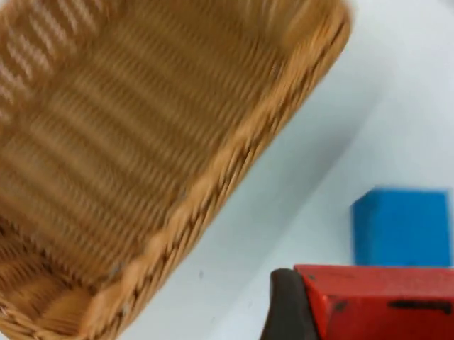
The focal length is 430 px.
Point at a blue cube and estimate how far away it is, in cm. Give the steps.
Pixel: (401, 224)
Edge pixels: (352, 226), (449, 227)
Size in the image = √((449 − 352)² + (227 − 226)²) = 97 px
True size ≈ 6.3 cm
Depth = focal length × true size ÷ size in the image = 430 × 6.3 ÷ 97 = 27.9 cm
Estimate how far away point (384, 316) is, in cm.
8.6
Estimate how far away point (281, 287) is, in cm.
10.4
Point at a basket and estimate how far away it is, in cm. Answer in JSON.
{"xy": [140, 105], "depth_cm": 32.9}
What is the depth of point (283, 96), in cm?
27.5
